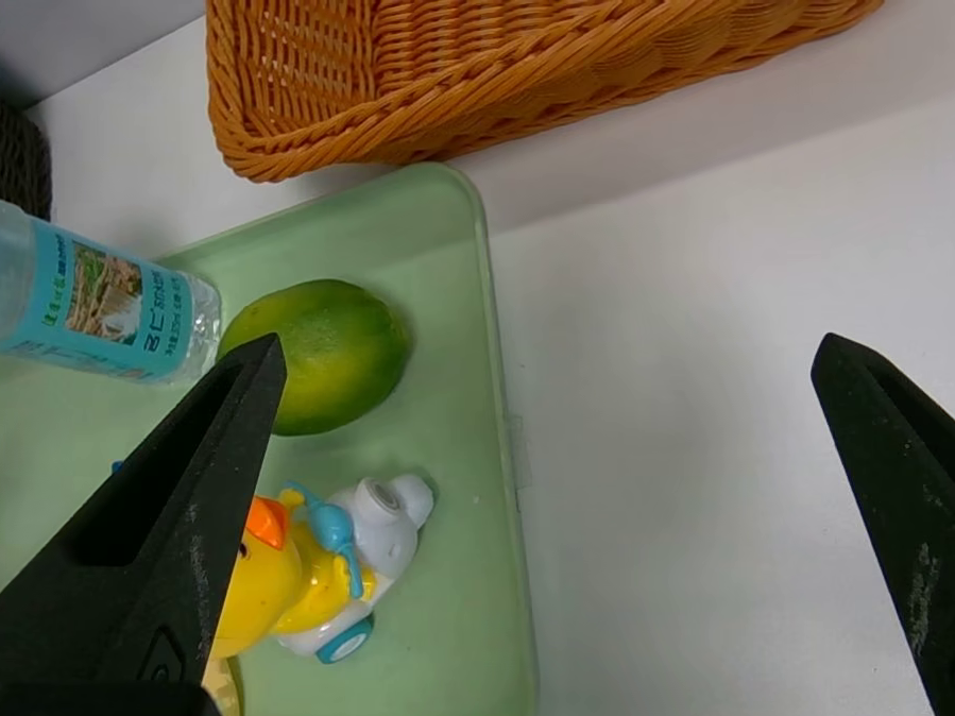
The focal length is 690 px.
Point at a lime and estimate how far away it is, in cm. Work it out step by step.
Location: (337, 327)
Edges: (277, 292), (364, 413)
Size in the image = sqrt((364 - 277)^2 + (413 - 292)^2) = 149 px
True size ≈ 6.2 cm
Depth = focal length * true size / size in the image = 690 * 6.2 / 149 = 28.7 cm
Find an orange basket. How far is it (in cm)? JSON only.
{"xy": [351, 81], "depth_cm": 34.1}
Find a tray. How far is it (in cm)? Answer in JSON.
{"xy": [431, 692], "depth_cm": 28.9}
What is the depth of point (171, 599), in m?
0.081
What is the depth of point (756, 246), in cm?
28.0
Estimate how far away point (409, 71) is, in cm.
34.4
